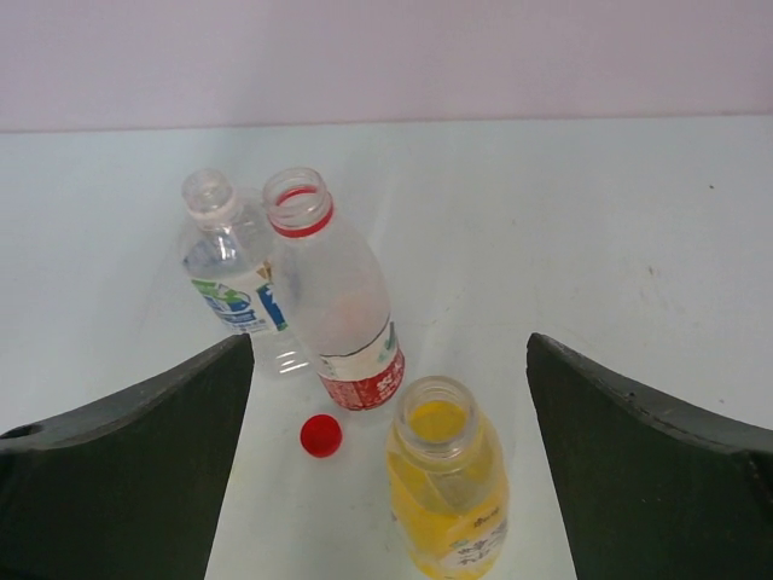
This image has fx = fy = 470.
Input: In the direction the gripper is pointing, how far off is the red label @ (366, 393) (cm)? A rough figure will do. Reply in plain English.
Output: For the fingertips to be even with the red label @ (366, 393), the arm must advance 7 centimeters.
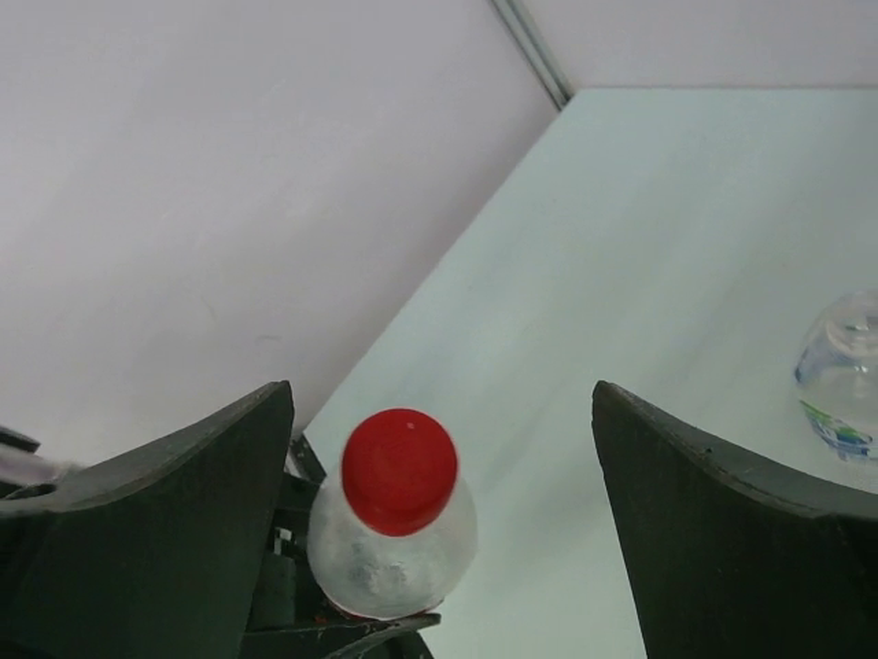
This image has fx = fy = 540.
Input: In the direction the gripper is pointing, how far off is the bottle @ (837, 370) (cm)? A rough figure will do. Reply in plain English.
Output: For the fingertips to be even with the bottle @ (837, 370), the arm must advance 7 centimeters.
